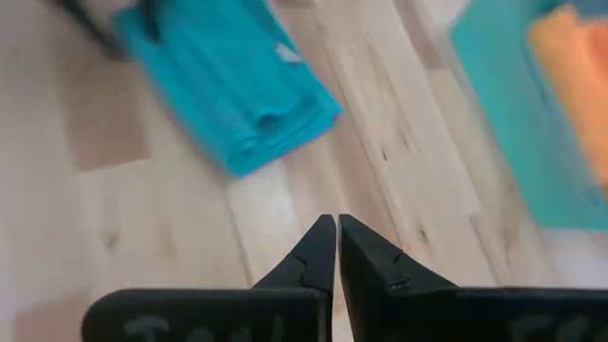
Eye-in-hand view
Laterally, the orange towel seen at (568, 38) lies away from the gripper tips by twenty-eight centimetres right.
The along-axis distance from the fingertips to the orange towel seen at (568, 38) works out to twenty-seven centimetres.
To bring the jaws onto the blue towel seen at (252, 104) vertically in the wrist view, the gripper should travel two centimetres up.
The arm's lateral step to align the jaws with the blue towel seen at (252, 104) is five centimetres left.
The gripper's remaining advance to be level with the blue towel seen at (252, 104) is fifteen centimetres.
